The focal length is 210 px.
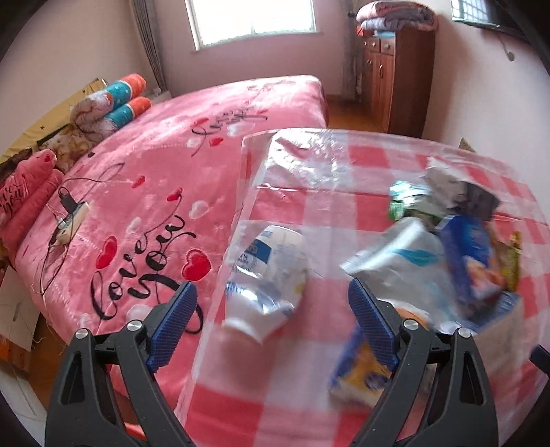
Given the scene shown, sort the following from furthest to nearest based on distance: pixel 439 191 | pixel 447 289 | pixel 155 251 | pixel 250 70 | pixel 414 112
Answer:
pixel 250 70 > pixel 414 112 > pixel 155 251 > pixel 439 191 > pixel 447 289

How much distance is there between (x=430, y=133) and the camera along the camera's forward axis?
1067 mm

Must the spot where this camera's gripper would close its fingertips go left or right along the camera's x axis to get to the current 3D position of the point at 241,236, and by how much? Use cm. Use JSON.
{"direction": "left", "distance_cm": 3.1}

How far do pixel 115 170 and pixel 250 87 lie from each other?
0.92 metres

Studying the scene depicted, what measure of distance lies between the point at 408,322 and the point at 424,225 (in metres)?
0.13

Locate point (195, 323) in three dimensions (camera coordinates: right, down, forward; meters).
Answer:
(-0.108, 0.138, 0.260)

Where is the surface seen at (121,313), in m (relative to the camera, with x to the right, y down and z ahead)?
(-0.255, 0.150, 0.267)

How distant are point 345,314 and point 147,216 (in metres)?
0.45

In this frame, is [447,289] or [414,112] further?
[414,112]

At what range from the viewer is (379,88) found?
1.24 meters

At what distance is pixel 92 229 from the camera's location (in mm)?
448

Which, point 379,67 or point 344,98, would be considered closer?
point 379,67

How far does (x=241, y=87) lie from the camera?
3.840 feet

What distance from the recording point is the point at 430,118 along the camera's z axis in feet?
3.38

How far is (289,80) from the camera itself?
1112 millimetres

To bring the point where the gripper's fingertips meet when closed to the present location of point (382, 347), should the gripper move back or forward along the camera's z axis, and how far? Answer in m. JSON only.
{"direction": "back", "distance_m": 0.064}

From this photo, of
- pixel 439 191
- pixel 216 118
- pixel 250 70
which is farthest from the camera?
pixel 250 70

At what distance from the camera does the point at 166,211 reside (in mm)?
424

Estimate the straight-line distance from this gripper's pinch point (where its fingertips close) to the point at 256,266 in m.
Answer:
0.04

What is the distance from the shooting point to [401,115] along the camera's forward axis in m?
1.15

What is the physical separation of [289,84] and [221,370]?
129.0 centimetres

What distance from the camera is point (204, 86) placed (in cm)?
211.1

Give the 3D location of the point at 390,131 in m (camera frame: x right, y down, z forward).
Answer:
(0.870, -0.685, 1.260)

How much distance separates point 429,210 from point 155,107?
2012mm

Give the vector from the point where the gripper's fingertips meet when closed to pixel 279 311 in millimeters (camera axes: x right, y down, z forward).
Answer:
(6, 28, 14)

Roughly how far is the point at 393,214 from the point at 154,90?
2.78m

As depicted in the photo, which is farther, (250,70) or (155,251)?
(250,70)
